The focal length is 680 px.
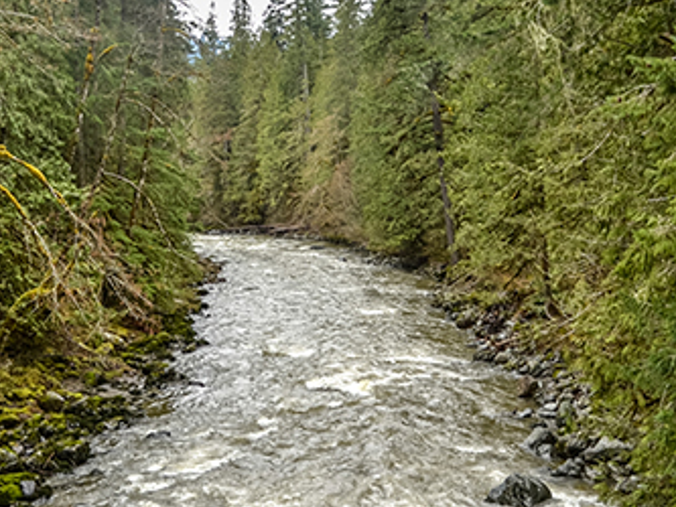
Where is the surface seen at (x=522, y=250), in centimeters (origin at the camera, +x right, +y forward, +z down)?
(426, 1616, -5)

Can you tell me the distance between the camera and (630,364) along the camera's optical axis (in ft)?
23.8

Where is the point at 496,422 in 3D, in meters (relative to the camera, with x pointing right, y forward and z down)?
(2.73, 11.88, 2.96)

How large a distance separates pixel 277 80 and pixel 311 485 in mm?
47117

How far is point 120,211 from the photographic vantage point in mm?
19624

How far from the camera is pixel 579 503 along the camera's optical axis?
28.9 ft

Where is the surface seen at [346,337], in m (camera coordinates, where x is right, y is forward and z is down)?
(0.19, 17.91, 2.24)

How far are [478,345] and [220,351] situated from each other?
6556mm

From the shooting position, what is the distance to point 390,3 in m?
27.8

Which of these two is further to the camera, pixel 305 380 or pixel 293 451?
pixel 305 380

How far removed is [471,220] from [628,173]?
1185cm

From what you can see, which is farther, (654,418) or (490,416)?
(490,416)

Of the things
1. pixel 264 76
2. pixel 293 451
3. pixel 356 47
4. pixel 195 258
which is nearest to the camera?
pixel 293 451

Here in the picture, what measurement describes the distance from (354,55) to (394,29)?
44.3 feet

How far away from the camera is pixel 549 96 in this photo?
11739 millimetres

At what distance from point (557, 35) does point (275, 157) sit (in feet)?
133

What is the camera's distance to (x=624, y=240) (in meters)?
7.41

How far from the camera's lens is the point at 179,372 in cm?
1534

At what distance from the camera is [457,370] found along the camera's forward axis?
49.5 ft

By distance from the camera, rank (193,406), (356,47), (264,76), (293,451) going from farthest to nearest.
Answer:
(264,76) → (356,47) → (193,406) → (293,451)

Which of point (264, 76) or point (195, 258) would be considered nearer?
point (195, 258)

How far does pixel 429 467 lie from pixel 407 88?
18.5m

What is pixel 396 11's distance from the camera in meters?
27.7
